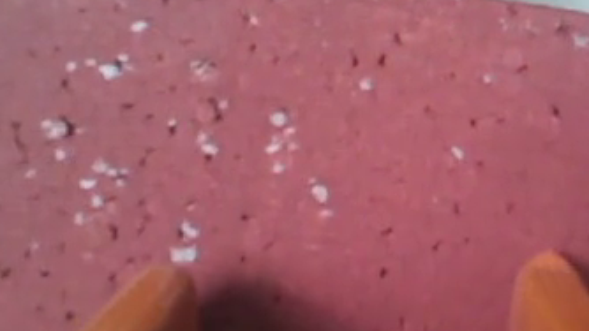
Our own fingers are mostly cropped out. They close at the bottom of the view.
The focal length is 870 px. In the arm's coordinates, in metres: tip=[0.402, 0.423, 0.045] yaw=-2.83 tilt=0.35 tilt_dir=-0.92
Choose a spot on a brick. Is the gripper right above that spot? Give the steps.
Brick: at (52, 108)
Spot straight below the gripper: (362, 321)
Error right in the picture ≈ -0.047 m
Error up in the picture ≈ 0.029 m
Picture right, in the arm's axes = (cos(yaw), sin(yaw)) = (cos(-2.83), sin(-2.83)) = (-0.952, -0.307)
Picture up, in the arm's axes = (-sin(yaw), cos(yaw)) = (0.307, -0.952)
Move = error right * picture right + error up * picture up = -0.047 * (-0.952, -0.307) + 0.029 * (0.307, -0.952) = (0.054, -0.013) m
Target = tip + move = (0.402, 0.423) + (0.054, -0.013) = (0.456, 0.410) m
Length of the move = sqrt(0.054^2 + (-0.013)^2) = 0.056 m
Lined up (within 0.02 m)? 0.056 >= 0.02, so no
